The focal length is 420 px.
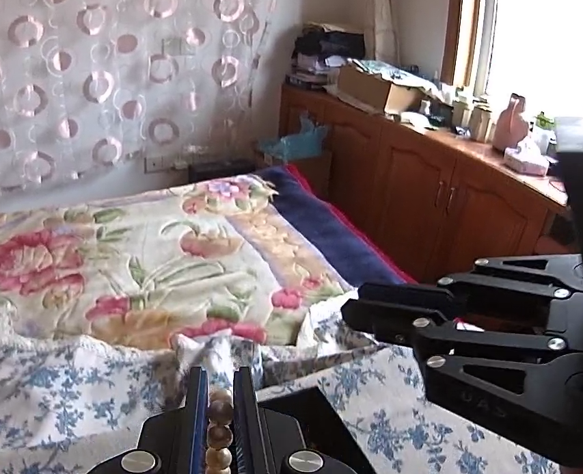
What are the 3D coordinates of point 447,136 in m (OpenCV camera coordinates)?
(0.626, -0.401, 1.562)

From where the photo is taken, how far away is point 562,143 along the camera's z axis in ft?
0.328

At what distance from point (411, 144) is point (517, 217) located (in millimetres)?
522

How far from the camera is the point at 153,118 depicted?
6.217ft

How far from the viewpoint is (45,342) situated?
675 mm

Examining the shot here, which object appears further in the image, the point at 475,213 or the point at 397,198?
the point at 397,198

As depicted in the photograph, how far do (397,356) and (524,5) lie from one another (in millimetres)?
1875

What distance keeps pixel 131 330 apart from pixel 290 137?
4.196ft

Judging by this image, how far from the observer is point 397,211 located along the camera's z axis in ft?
5.590

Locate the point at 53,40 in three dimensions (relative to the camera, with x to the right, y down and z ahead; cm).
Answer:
(-97.7, -88.4, 146.3)

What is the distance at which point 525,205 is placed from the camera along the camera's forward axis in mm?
1211

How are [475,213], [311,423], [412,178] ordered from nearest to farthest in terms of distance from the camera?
[311,423], [475,213], [412,178]

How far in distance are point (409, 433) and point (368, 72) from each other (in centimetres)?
165.0

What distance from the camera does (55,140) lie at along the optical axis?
1671 millimetres

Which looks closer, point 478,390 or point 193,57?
point 478,390

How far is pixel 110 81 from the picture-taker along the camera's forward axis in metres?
1.701

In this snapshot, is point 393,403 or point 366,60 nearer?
point 393,403

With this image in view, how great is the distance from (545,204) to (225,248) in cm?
98.5

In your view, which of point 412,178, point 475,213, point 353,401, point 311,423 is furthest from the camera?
point 412,178

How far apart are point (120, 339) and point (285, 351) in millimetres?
311

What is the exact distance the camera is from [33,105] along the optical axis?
154.1 cm

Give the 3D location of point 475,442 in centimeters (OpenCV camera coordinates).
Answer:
(17.3, 17.6, 32.0)

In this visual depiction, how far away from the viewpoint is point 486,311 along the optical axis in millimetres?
197
